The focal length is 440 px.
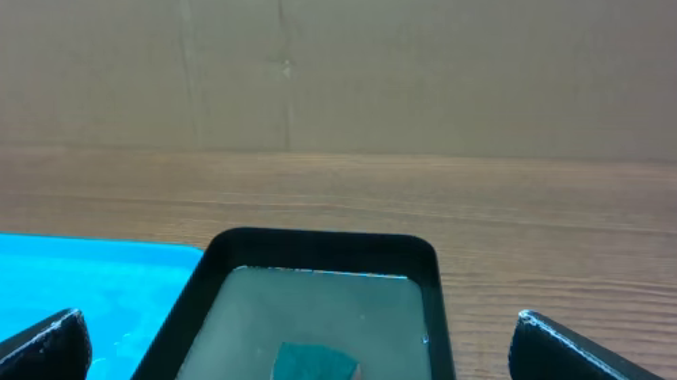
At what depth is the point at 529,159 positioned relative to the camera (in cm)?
60.4

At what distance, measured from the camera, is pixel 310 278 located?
39.0 centimetres

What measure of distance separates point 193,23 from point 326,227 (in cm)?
34.6

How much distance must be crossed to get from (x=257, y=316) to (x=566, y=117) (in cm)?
46.8

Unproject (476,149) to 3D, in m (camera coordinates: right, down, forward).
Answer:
(0.186, -0.055, 0.617)

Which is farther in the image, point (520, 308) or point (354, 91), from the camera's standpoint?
point (354, 91)

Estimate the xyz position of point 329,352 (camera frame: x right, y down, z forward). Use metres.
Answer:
(-0.007, 0.103, 0.285)

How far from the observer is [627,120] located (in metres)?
0.578

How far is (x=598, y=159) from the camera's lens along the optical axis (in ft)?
1.970

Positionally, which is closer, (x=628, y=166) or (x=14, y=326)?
(x=14, y=326)

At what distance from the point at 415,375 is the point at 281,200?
271mm

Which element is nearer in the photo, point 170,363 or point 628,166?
point 170,363

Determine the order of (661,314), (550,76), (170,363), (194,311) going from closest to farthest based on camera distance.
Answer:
(170,363) → (194,311) → (661,314) → (550,76)

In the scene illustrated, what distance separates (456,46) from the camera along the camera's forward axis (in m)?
0.560

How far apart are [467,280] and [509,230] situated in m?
0.096

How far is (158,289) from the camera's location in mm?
377

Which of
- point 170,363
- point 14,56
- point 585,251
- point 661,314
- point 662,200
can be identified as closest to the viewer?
point 170,363

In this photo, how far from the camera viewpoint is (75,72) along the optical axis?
2.070 ft

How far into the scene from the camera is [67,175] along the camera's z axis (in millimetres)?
587

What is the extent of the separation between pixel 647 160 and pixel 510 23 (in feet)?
0.834

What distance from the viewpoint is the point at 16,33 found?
0.614 m

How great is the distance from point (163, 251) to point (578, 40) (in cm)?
52.9

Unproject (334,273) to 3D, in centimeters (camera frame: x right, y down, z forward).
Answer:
(-0.5, 7.4, 39.6)
